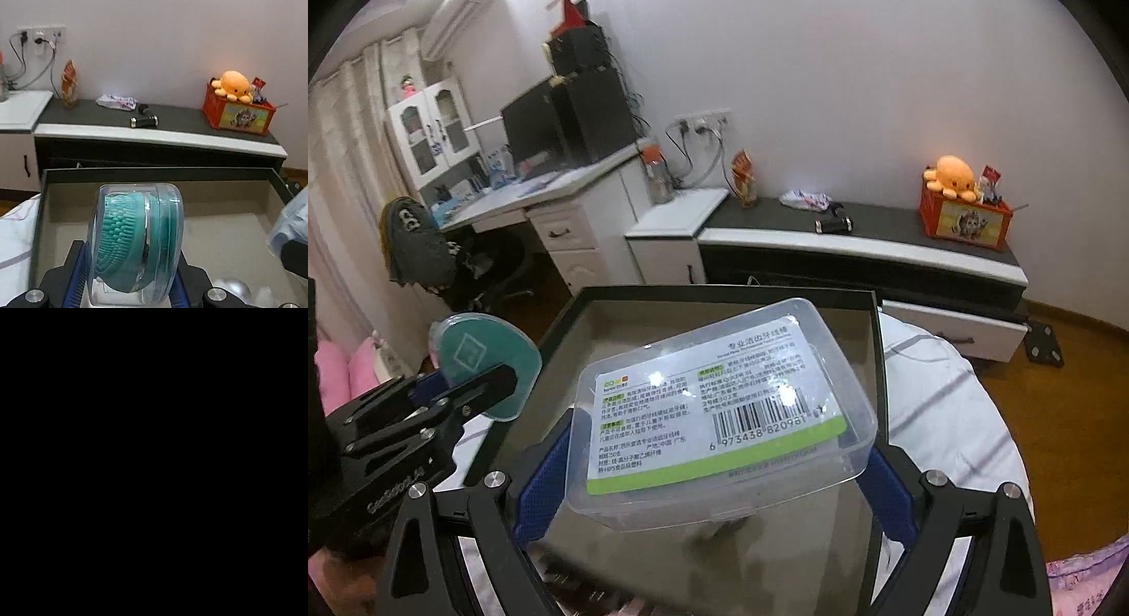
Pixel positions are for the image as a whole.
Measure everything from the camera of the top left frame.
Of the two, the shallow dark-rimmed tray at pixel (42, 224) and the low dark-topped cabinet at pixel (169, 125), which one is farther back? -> The low dark-topped cabinet.
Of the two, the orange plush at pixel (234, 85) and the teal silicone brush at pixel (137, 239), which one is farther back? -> The orange plush.
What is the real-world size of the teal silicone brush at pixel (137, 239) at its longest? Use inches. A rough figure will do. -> 2 inches.
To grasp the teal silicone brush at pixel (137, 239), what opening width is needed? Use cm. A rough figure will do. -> 3 centimetres.
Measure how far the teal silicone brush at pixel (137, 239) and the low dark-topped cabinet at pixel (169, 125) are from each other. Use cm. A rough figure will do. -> 108 centimetres.
